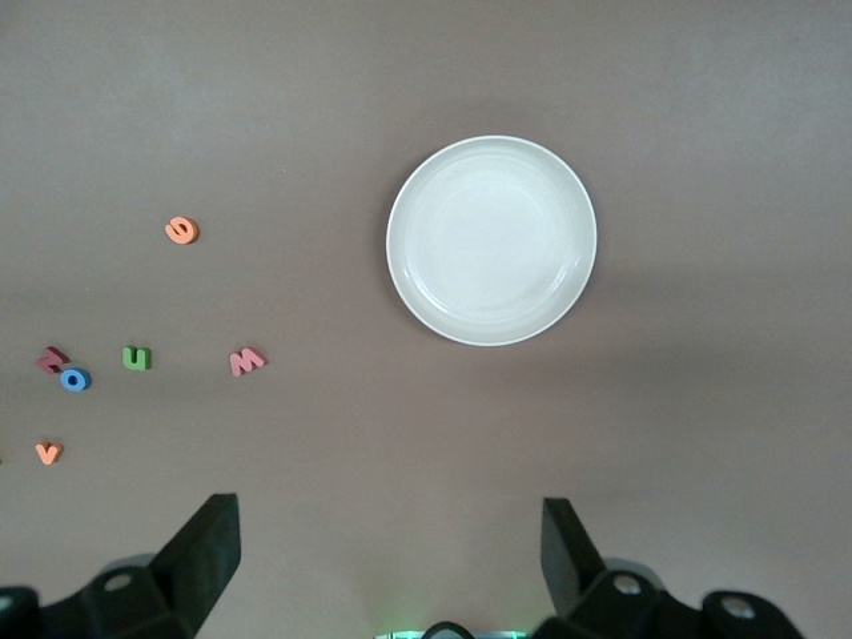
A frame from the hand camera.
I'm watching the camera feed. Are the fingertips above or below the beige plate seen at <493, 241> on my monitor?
below

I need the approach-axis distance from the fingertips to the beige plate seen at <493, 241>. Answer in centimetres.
35.2

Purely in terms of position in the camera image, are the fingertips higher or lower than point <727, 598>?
higher

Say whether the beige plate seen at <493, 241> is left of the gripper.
no

